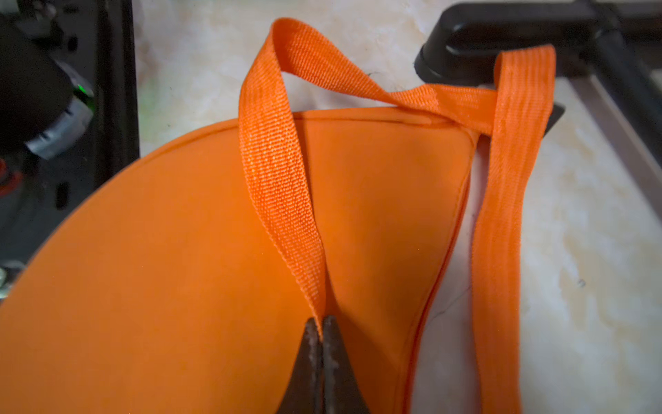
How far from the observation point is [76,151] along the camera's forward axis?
13.3 centimetres

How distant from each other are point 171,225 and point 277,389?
8.1 cm

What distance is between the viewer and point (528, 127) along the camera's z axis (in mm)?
137

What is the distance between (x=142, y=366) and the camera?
8.9cm

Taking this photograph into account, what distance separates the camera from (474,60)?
6.23 inches

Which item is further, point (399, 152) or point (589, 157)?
point (589, 157)

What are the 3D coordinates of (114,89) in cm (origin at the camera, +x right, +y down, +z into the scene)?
(-14.3, -7.0, 15.8)

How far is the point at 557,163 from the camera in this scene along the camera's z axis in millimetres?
162

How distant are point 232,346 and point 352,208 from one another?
0.08 m

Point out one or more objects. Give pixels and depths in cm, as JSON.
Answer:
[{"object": "bag", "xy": [180, 250], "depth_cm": 10.3}]

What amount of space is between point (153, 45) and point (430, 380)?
0.900 ft

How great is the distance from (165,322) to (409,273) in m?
0.11

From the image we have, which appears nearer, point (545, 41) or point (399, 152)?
point (399, 152)

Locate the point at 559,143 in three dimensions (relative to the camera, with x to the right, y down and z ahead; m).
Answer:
(0.173, -0.038, 0.169)

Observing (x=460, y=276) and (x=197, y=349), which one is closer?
(x=197, y=349)

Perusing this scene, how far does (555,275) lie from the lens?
136 millimetres

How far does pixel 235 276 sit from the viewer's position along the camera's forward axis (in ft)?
0.34

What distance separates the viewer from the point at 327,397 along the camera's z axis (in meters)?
0.06
